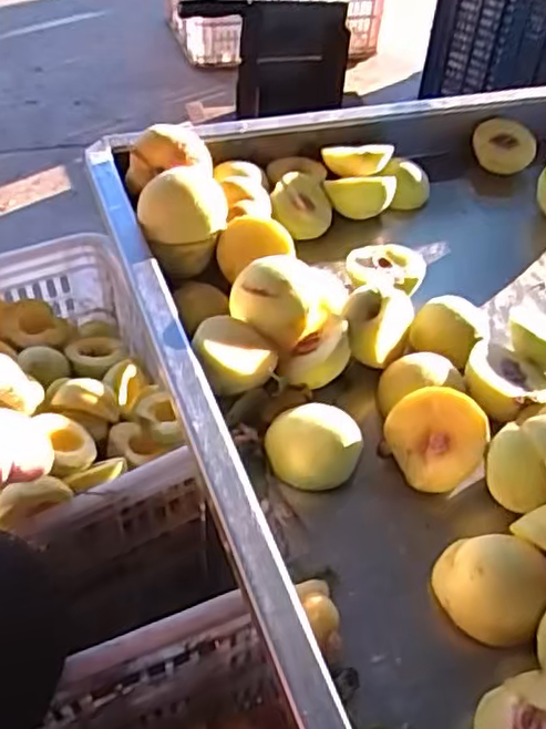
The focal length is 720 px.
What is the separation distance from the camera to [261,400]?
496 mm

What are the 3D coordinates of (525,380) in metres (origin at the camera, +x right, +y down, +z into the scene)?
(0.178, 0.011, 0.504)

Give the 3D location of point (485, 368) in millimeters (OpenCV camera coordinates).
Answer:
(150, 3, 507)

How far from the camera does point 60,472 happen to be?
62.2 cm

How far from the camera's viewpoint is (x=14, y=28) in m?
1.856

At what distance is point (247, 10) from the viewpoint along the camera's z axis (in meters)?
1.349

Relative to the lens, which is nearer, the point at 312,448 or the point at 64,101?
the point at 312,448

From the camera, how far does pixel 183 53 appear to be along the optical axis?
69.87 inches

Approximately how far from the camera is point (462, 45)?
1.266 metres

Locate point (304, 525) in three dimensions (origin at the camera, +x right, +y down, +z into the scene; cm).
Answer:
(2.0, 10.2, 45.3)

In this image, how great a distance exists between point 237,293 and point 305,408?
10.4 cm

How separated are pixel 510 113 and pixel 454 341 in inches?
13.22

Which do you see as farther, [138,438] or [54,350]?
[54,350]

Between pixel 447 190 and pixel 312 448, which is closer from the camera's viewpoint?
pixel 312 448

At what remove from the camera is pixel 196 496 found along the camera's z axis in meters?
0.717

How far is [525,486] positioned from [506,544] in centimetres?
4.0

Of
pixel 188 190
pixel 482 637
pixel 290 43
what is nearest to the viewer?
pixel 482 637

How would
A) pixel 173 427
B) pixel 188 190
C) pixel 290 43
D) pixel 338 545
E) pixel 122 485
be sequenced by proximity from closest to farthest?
1. pixel 338 545
2. pixel 188 190
3. pixel 122 485
4. pixel 173 427
5. pixel 290 43

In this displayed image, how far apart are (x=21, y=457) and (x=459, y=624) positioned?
10.18 inches

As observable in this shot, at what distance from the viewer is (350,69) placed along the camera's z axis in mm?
1824

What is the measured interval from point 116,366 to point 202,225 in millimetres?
259

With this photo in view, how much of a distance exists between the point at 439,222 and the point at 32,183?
0.942 meters

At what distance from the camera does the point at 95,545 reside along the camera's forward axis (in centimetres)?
67.4
